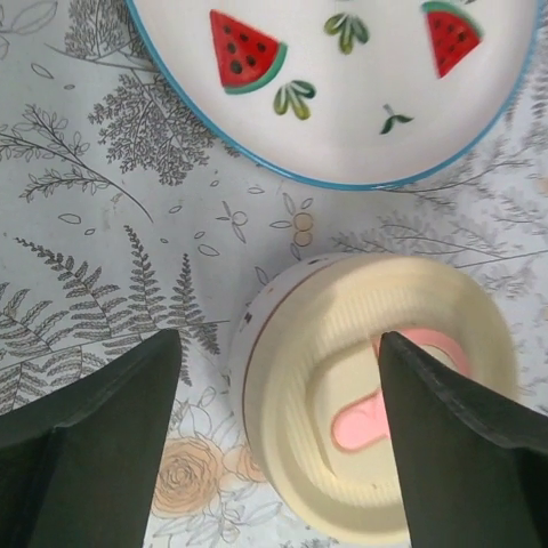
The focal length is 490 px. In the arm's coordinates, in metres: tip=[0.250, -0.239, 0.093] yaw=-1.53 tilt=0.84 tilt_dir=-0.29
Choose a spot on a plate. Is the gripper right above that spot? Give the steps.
Plate: at (354, 90)
Where the gripper would land: (219, 304)
Error right in the picture: about 0.062 m
Error up in the picture: about 0.101 m
Picture right, in the arm's axes = (cos(yaw), sin(yaw)) = (cos(-1.53), sin(-1.53)) = (0.041, -0.999)
Picture up, in the arm's axes = (-sin(yaw), cos(yaw)) = (0.999, 0.041)
Move = error right * picture right + error up * picture up = 0.062 * (0.041, -0.999) + 0.101 * (0.999, 0.041) = (0.103, -0.058) m
Goal = tip + move = (0.250, -0.239) + (0.103, -0.058) = (0.353, -0.297) m
Length of the move = sqrt(0.103^2 + (-0.058)^2) = 0.118 m
Lined up (within 0.02 m)? 0.118 >= 0.02, so no
